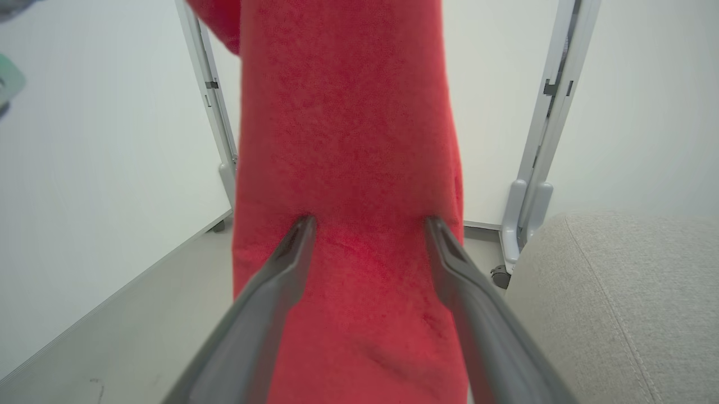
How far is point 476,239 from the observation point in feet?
2.962

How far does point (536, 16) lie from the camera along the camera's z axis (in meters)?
0.592

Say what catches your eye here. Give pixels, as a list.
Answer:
- cloth [347,139]

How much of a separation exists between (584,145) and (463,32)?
1.350ft

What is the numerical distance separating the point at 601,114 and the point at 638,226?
40.8cm

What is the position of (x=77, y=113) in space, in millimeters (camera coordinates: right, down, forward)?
(-580, -184, 540)

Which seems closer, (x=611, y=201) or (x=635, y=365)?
(x=635, y=365)

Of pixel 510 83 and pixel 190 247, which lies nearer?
pixel 510 83

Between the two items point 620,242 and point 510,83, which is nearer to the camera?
point 620,242

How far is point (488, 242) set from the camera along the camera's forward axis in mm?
887

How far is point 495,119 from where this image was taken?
28.21 inches

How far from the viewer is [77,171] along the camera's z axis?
557 mm

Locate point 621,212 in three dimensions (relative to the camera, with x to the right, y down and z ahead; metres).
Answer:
(0.400, 0.016, 0.406)

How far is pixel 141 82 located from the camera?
64.5 centimetres

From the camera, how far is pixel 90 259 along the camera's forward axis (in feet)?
1.972

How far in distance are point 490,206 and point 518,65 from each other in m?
0.389

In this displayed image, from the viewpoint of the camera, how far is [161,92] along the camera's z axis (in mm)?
695

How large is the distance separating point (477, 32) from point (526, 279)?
56.3 centimetres
